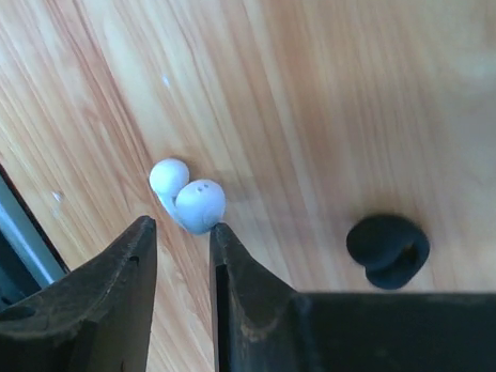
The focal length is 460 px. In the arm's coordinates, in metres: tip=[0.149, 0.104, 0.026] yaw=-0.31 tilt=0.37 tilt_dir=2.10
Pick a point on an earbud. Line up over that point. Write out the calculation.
Earbud: pixel (192, 200)
Spot straight below the gripper: (184, 221)
Gap right in the picture ~ 0.002 m
Gap up in the picture ~ 0.008 m
Picture right, in the arm's axes = (cos(yaw), sin(yaw)) = (cos(-0.31), sin(-0.31)) = (0.952, -0.305)
Picture up, in the arm's axes = (-sin(yaw), cos(yaw)) = (0.305, 0.952)
Move = gap right * picture right + gap up * picture up = 0.002 * (0.952, -0.305) + 0.008 * (0.305, 0.952) = (0.004, 0.007) m
Goal = tip + move = (0.149, 0.104) + (0.004, 0.007) = (0.153, 0.111) m
Distance to move = sqrt(0.004**2 + 0.007**2) = 0.008 m
Already lined up (within 0.02 m)? 0.008 < 0.02, so yes
